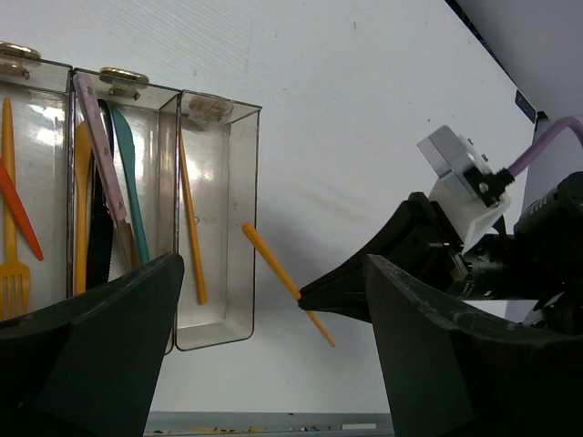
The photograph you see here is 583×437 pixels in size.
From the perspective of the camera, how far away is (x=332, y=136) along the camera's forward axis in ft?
1.572

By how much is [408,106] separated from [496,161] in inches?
11.78

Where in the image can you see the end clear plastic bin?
[230, 182]

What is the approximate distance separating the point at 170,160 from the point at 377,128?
0.313 metres

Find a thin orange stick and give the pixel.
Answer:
[268, 254]

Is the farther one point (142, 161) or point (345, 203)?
point (345, 203)

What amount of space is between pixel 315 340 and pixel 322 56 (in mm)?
372

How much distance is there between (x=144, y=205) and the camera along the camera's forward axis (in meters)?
0.347

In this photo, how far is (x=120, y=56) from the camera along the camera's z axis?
13.07 inches

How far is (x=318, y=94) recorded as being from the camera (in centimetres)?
46.4

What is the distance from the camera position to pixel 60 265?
0.308m

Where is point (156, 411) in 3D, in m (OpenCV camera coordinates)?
(-0.130, 0.192, 0.358)

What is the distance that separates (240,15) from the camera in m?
0.399

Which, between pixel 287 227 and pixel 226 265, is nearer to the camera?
pixel 226 265

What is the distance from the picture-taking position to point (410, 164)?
0.573 meters

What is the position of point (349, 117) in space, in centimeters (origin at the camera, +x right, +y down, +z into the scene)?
(9.0, -14.5, 49.7)

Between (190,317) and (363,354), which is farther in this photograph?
(363,354)

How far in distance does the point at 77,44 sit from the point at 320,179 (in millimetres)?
296

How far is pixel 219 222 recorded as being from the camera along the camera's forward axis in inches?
15.45
